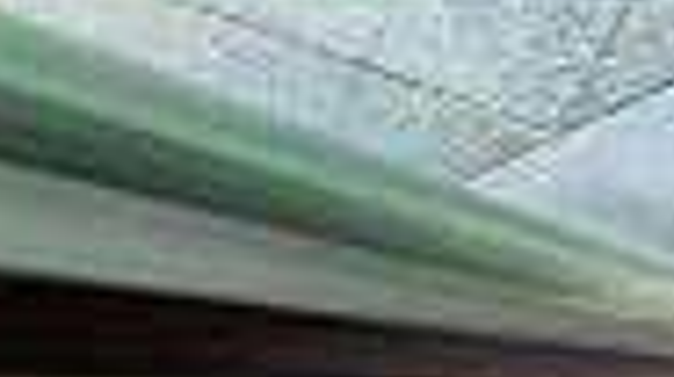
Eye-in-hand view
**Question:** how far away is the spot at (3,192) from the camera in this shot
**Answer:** 14.2 centimetres or so.

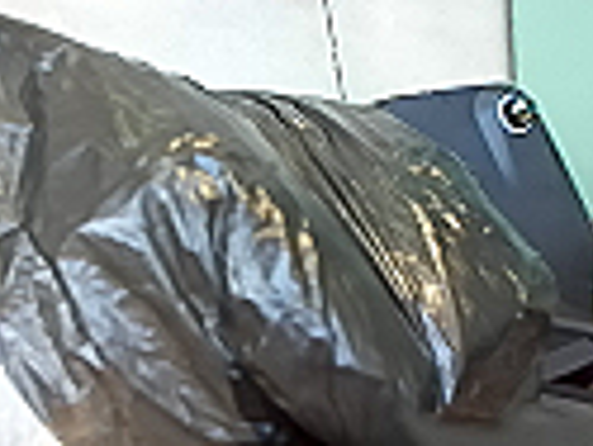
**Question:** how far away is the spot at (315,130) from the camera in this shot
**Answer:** 17.5 centimetres or so.

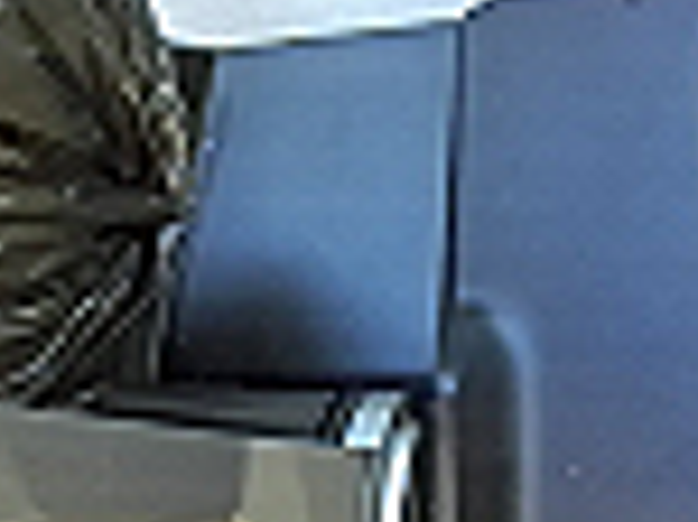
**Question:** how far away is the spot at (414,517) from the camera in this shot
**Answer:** 34.7 centimetres or so.

